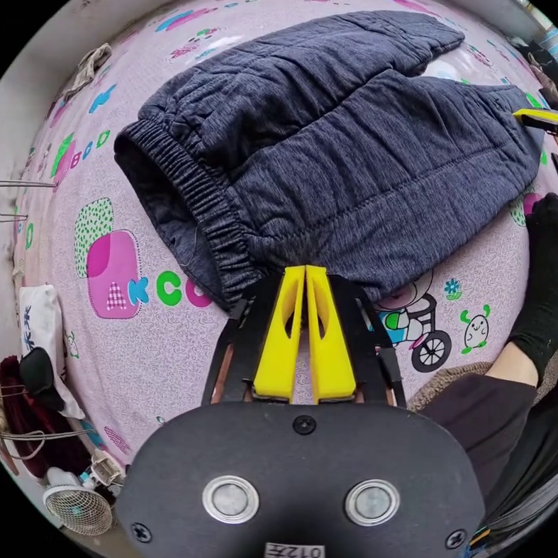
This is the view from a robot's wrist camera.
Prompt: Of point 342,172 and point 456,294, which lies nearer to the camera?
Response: point 342,172

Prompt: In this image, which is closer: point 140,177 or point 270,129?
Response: point 270,129

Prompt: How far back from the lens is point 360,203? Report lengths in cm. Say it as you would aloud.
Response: seventeen centimetres

